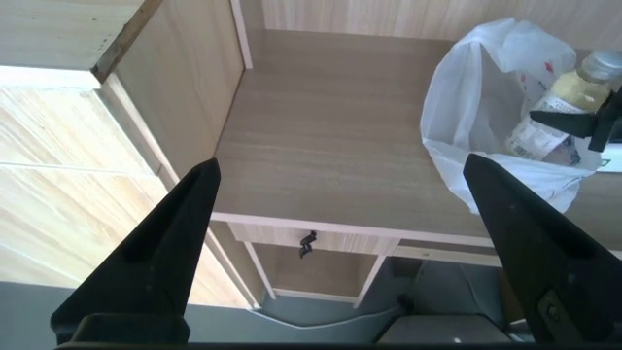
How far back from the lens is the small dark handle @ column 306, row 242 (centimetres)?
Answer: 49.9
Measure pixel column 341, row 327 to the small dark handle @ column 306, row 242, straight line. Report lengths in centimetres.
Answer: 65.9
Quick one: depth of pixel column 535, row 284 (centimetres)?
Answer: 8.8
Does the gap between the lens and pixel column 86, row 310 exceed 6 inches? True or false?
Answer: False.
